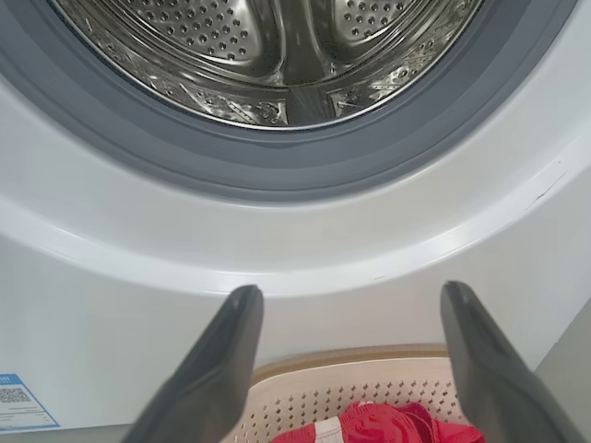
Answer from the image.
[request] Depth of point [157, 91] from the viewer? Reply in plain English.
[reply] The depth is 32.3 cm.
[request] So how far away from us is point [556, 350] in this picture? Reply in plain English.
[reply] I'd say 55.1 cm.
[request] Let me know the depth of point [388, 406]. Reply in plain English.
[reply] It's about 39.9 cm away.
